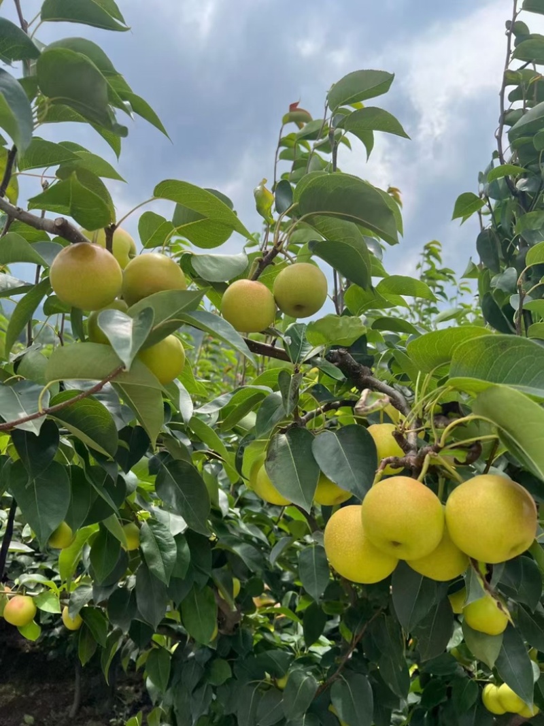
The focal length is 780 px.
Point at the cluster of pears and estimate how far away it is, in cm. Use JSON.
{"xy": [119, 290], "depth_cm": 80.3}
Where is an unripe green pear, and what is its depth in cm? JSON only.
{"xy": [300, 290], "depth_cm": 93.4}
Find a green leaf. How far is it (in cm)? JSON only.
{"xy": [346, 203], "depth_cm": 89.7}
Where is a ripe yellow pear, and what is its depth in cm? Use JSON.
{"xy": [491, 518], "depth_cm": 69.9}
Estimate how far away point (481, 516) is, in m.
0.703
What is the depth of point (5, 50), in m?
0.795
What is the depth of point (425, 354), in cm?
81.0
